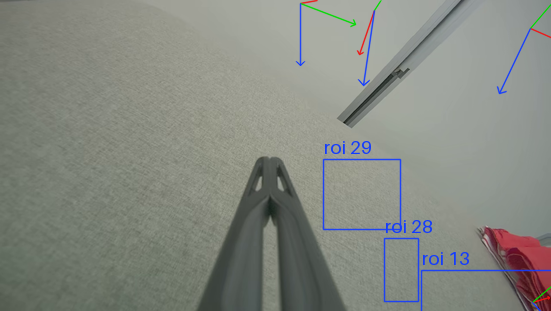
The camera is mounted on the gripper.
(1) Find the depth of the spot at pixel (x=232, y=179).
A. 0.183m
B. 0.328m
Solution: A.
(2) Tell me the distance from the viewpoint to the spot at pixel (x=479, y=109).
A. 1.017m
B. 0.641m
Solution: B.
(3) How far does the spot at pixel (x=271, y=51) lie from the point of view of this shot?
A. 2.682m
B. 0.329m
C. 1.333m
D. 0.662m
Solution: D.
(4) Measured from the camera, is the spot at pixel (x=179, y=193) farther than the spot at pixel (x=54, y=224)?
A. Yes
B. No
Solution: A.
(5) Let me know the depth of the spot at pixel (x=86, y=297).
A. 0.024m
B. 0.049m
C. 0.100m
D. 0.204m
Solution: C.
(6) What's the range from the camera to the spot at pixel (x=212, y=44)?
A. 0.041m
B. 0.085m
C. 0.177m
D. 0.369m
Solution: D.
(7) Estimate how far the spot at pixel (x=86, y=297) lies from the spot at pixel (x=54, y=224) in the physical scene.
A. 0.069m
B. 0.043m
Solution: B.
